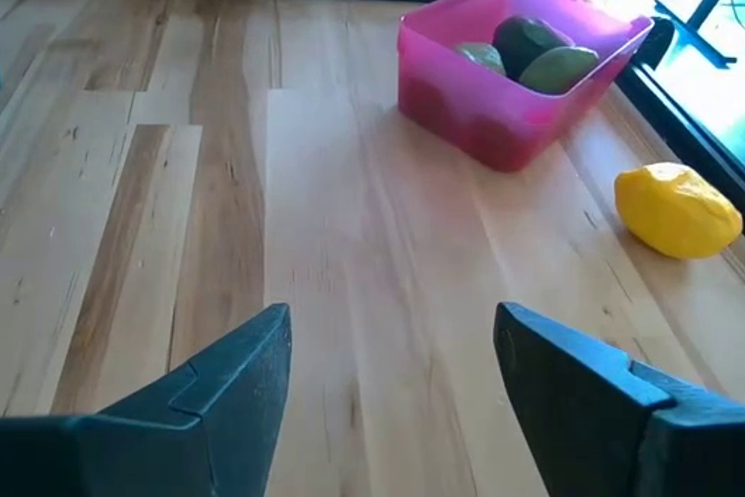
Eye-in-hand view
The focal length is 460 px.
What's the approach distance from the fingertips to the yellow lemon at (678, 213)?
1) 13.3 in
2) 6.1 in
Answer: 2) 6.1 in
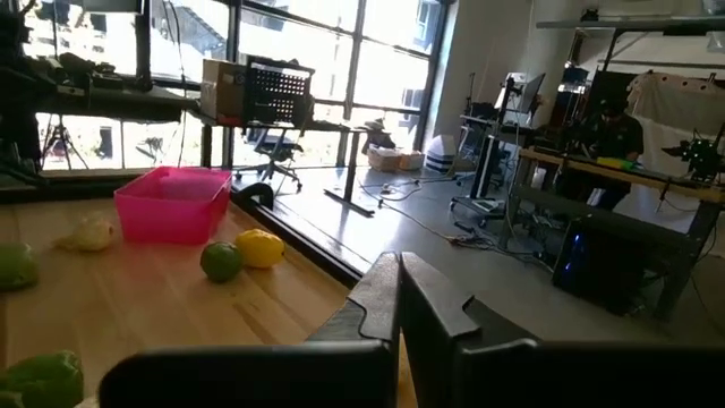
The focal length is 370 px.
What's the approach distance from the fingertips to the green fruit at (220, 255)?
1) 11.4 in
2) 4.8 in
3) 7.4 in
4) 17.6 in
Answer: 1) 11.4 in
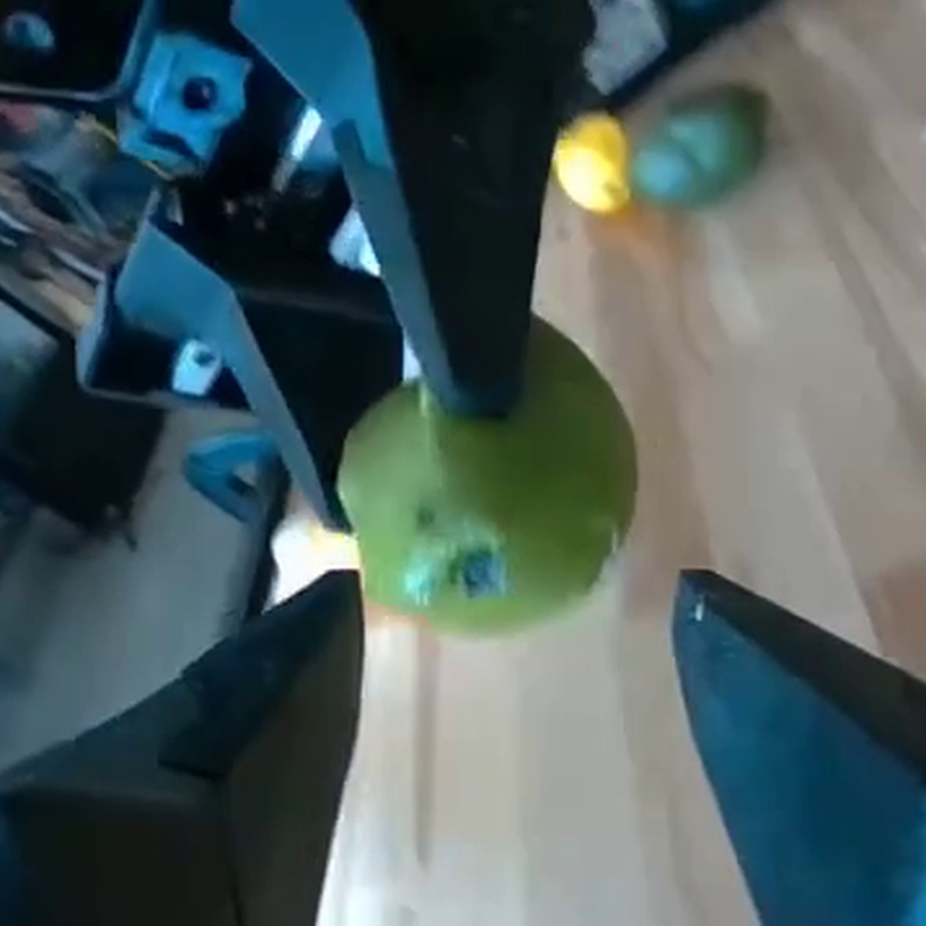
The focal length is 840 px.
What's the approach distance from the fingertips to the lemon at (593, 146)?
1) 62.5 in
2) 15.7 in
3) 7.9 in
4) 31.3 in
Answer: 2) 15.7 in
